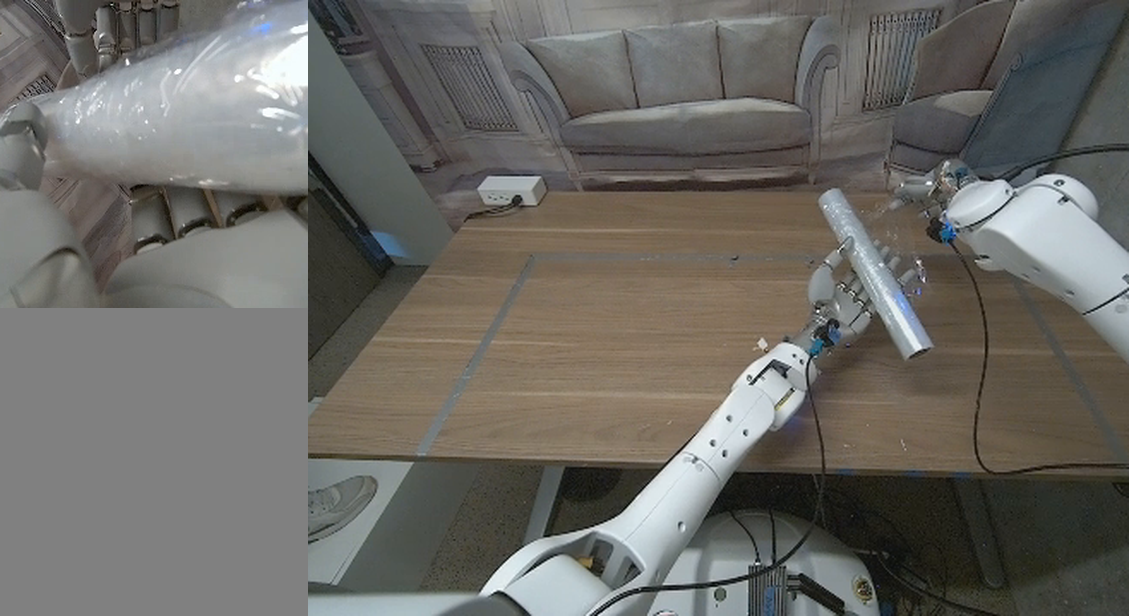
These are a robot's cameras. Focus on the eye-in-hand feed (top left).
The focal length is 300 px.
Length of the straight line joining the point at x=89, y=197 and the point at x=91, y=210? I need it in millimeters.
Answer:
Approximately 25 mm.
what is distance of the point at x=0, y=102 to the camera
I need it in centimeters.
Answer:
Approximately 59.8 cm.
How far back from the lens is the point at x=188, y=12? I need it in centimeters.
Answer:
Approximately 80.7 cm.
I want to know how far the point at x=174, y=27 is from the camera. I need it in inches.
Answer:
Approximately 11.4 in.
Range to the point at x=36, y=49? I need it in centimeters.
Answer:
Approximately 66.2 cm.
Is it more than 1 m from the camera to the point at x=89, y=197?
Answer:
No.
